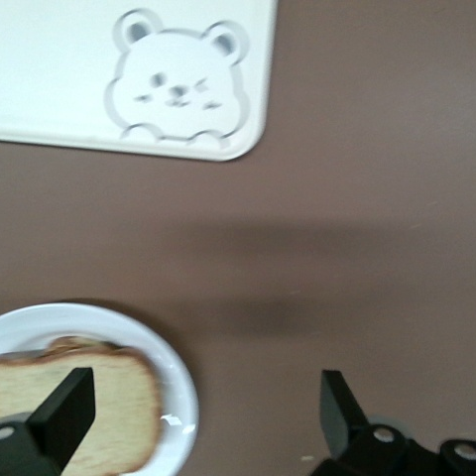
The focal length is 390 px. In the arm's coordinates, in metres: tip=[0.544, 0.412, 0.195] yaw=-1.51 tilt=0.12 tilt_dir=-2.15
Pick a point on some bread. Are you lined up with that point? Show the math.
Bread: pixel (127, 409)
Where the gripper would land: (201, 263)
Error right in the image ≈ -0.069 m
Error up in the image ≈ -0.115 m
Image right, in the arm's axes = (cos(yaw), sin(yaw)) = (cos(-1.51), sin(-1.51)) = (0.061, -0.998)
Image up, in the arm's axes = (-sin(yaw), cos(yaw)) = (0.998, 0.061)
Move = error right × image right + error up × image up = -0.069 × (0.061, -0.998) + (-0.115) × (0.998, 0.061) = (-0.119, 0.062) m
Goal = tip + move = (0.544, 0.412) + (-0.119, 0.062) = (0.425, 0.474) m
Length of the move = √((-0.119)² + 0.062²) = 0.134 m
Lined up (within 0.02 m)? 0.134 ≥ 0.02, so no
